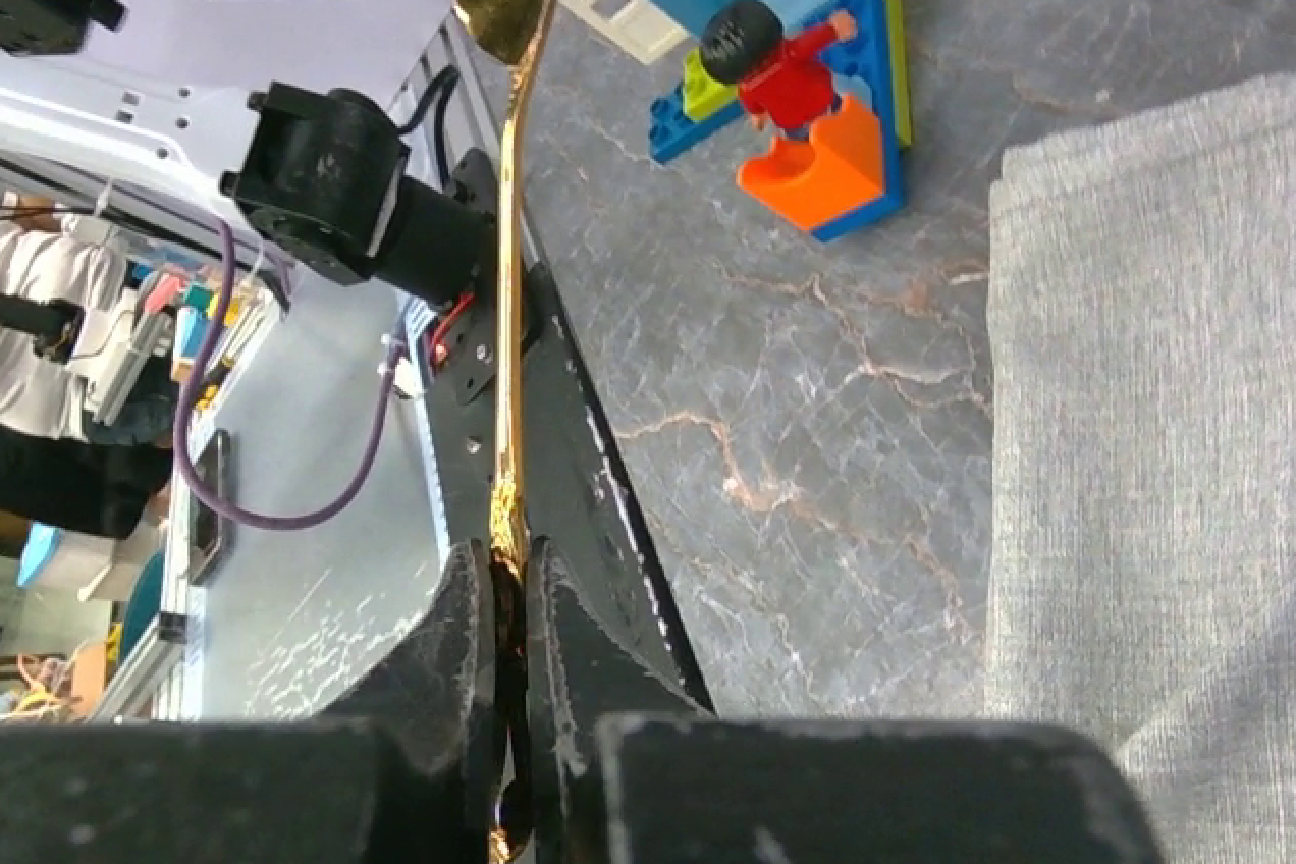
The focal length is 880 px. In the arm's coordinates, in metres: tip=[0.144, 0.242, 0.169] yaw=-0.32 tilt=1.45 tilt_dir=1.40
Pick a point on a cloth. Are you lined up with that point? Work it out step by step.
Cloth: at (1195, 223)
Spot straight below the gripper: (973, 704)
Gap right in the image ≈ 0.091 m
Gap up in the image ≈ 0.094 m
Image right, in the arm's axes = (cos(yaw), sin(yaw)) = (cos(-0.32), sin(-0.32)) = (0.949, -0.315)
Image up, in the arm's axes = (-sin(yaw), cos(yaw)) = (0.315, 0.949)
Move = gap right × image right + gap up × image up = 0.091 × (0.949, -0.315) + 0.094 × (0.315, 0.949) = (0.116, 0.061) m
Target = tip + move = (0.144, 0.242) + (0.116, 0.061) = (0.260, 0.303) m
Length of the move = √(0.116² + 0.061²) = 0.131 m
Lined up (within 0.02 m)? 0.131 ≥ 0.02, so no
